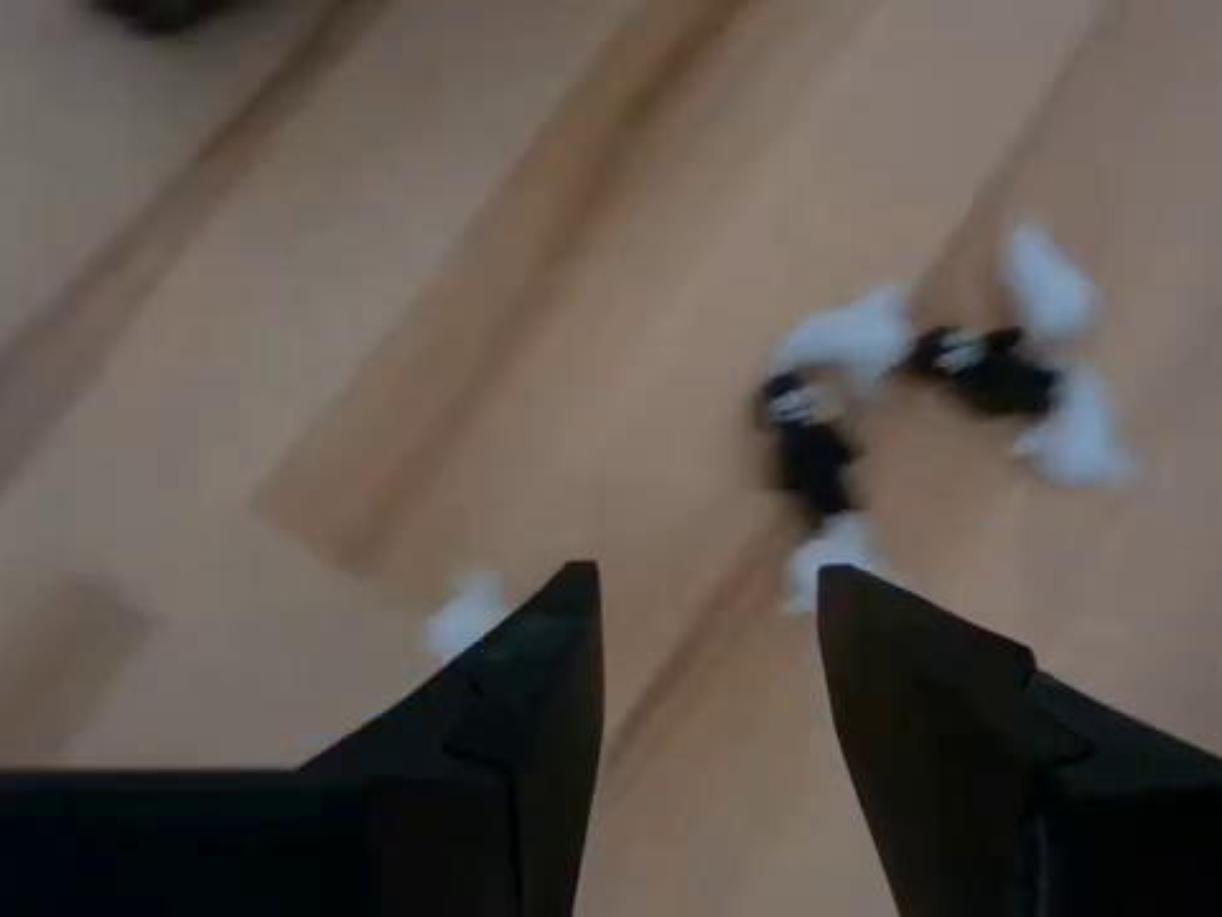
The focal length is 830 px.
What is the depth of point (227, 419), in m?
0.173
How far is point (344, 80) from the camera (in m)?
0.181
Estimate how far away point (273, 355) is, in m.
0.175
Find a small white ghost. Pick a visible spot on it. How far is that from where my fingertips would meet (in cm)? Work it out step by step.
Where the fingertips would meet: at (729, 609), depth ≈ 11.0 cm
Small white ghost: at (1073, 449), depth ≈ 19.6 cm
Forward = object depth − fingertip depth = 19.6 − 11.0 = 8.6 cm
Right of the fingertips ≈ 9.0 cm
Down from the fingertips ≈ -2.3 cm
Total distance = √(forward² + right² + down²) = √(8.6² + 9.0² + (-2.3)²) = 12.7 cm
